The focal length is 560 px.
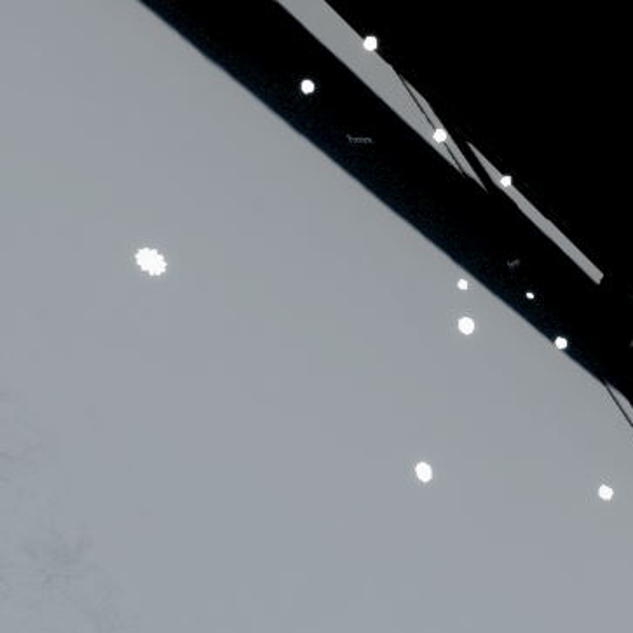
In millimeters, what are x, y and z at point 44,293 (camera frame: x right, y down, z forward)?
(-1631, -158, 3477)

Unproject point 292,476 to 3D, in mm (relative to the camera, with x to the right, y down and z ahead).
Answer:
(-157, 1109, 4086)

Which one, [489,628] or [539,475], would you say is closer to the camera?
[489,628]

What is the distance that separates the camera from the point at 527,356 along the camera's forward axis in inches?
307

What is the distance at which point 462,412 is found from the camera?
19.6ft

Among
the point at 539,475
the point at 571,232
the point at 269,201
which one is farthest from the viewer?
the point at 571,232

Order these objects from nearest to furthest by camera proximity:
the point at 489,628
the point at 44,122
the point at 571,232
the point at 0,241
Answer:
the point at 0,241 < the point at 44,122 < the point at 489,628 < the point at 571,232

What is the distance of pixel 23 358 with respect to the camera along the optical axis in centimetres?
323

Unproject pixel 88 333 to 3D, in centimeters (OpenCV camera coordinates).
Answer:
(-139, 9, 355)

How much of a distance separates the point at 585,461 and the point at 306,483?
195 inches

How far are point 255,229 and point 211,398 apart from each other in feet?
5.89

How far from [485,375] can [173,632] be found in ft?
15.3

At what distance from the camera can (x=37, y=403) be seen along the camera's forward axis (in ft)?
10.4

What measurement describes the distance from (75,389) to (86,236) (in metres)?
1.11

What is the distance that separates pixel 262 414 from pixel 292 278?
143cm

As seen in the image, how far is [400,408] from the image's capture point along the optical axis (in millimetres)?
5274

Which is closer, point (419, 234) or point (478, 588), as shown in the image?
point (478, 588)

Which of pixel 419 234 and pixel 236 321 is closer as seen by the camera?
pixel 236 321

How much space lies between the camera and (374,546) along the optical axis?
429 cm

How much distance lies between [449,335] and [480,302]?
1327 mm

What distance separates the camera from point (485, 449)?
19.5ft

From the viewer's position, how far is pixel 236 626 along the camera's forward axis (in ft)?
10.9

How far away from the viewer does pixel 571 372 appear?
340 inches
